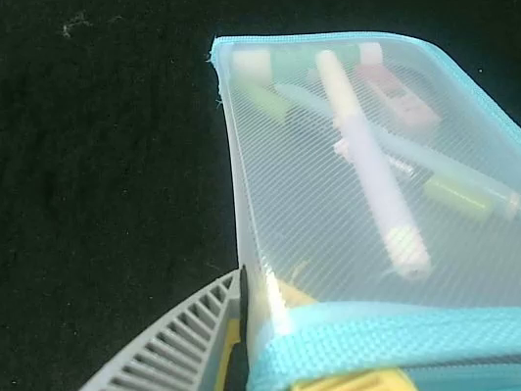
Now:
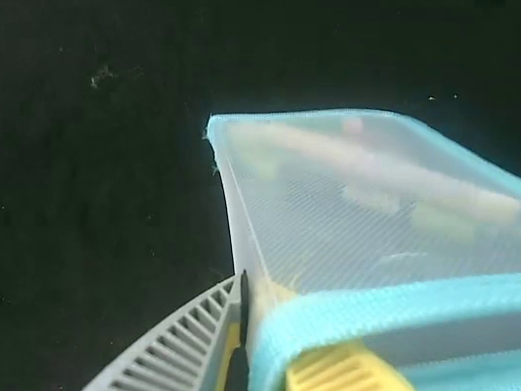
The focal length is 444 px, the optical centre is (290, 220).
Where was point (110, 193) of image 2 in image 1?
[80, 160]
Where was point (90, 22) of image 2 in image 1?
out of view
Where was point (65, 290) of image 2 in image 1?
[24, 270]
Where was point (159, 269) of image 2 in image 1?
[134, 251]
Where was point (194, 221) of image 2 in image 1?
[176, 198]
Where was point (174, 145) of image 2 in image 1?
[157, 108]
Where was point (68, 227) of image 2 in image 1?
[30, 198]
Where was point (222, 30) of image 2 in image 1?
out of view
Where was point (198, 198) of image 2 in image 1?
[182, 171]
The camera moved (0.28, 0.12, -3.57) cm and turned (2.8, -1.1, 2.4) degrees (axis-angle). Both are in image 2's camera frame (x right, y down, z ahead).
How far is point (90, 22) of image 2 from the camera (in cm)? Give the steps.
Same point in image 1: out of view, so can't triangulate
Depth by eye ≈ 33.1 cm
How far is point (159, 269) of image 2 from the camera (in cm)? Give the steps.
Same point in image 1: (134, 251)
Lens distortion: small
Corrected for the turn = (134, 251) rotated by (-2.8, 1.1, -2.4) degrees = (145, 279)
Shift in x = 145 - 159 = -14 px
Pixels from centre = 145 - 290 = -145 px
Depth = (focal length · move right - pixels from centre · move ahead) / shift = (444 · 0.28 - (-145) · (-3.57)) / (-14) = (124.32 - 517.65) / (-14) = -393.33 / (-14) = 28.1 cm
